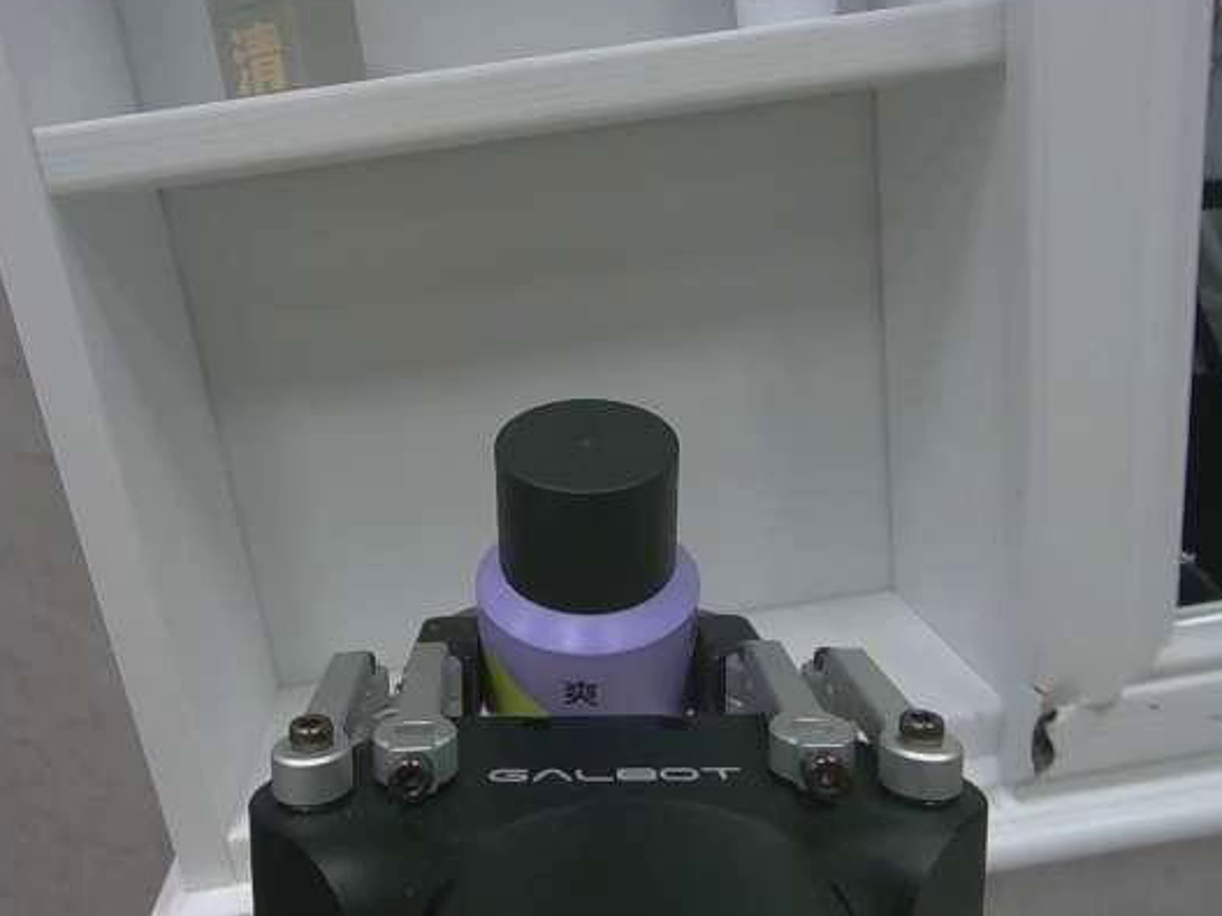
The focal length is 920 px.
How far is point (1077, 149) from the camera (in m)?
0.24
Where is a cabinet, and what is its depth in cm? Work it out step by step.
Location: (488, 91)
Edge pixels: (45, 413), (1185, 332)
Span in pixels = sqrt((1185 - 45)^2 + (413 - 332)^2) = 1143 px
True span ≈ 32.0 cm
Distance = focal length * true span / span in pixels = 920 * 32.0 / 1143 = 25.8 cm
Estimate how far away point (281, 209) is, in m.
0.34
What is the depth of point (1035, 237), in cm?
24.7
